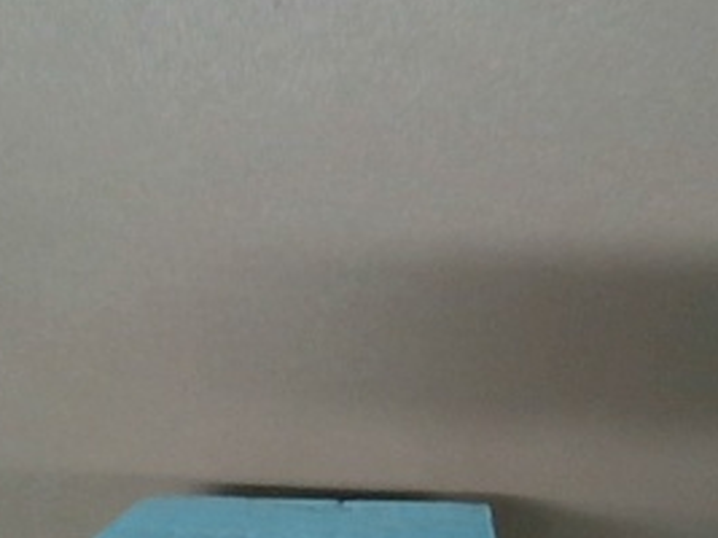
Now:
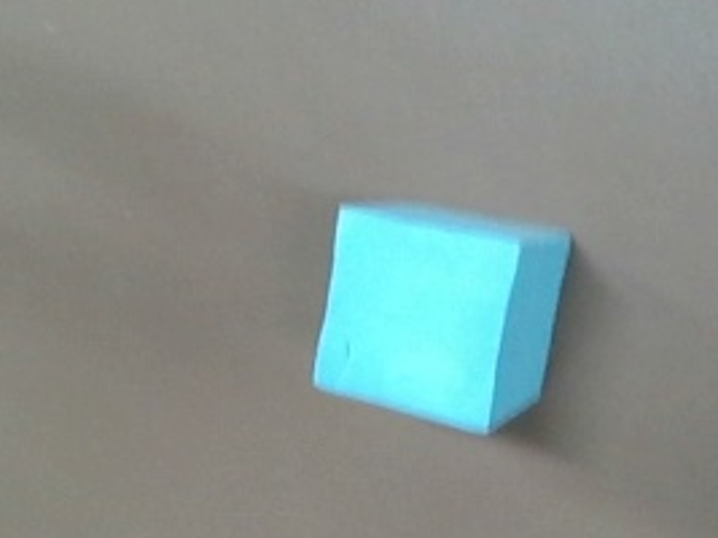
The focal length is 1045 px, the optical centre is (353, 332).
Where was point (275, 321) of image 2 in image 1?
out of view
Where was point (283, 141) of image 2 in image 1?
[4, 437]
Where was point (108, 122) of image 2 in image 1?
out of view
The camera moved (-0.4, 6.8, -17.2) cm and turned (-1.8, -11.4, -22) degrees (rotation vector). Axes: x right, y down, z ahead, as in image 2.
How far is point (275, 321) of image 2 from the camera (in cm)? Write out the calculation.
In image 1: out of view, so can't triangulate
Depth ≈ 41.3 cm
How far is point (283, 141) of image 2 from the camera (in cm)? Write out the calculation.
In image 1: (4, 437)
Lens distortion: small
Without the rotation = (4, 437) rotated by (1.8, 11.4, 22) degrees = (212, 307)
Parallax in y = 307 − 141 = 166 px
Pixels from centre = 307 − 332 = -25 px
Depth = (focal length × move down − pixels from centre × move ahead) / parallax = (1045 × 6.8 − (-25) × (-17.2)) / 166 = (7106 − 430) / 166 = 6676 / 166 = 40.2 cm
